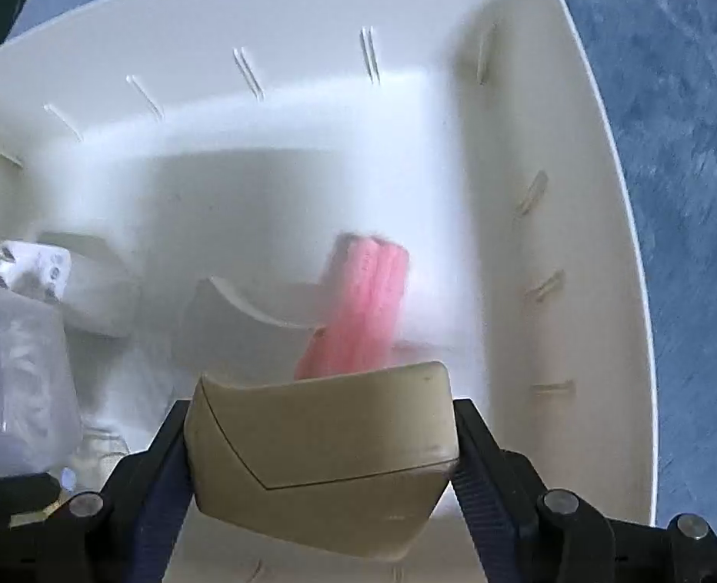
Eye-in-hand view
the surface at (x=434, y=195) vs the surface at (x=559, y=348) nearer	surface at (x=559, y=348)
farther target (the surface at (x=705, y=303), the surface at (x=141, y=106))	surface at (x=141, y=106)
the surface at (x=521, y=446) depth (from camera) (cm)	17.5
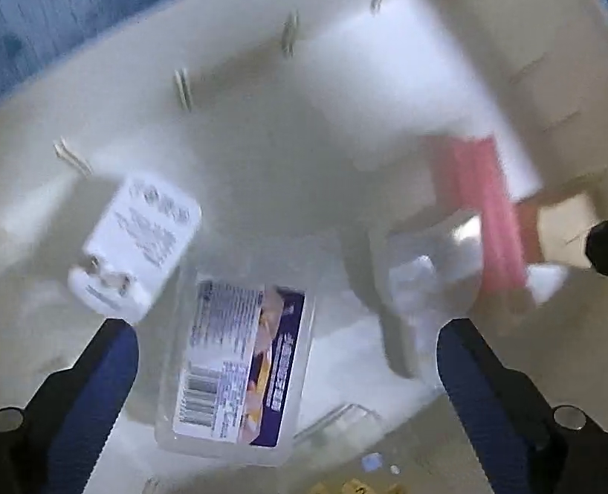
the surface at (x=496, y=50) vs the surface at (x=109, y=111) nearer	surface at (x=109, y=111)
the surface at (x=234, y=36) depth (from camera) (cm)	19.7
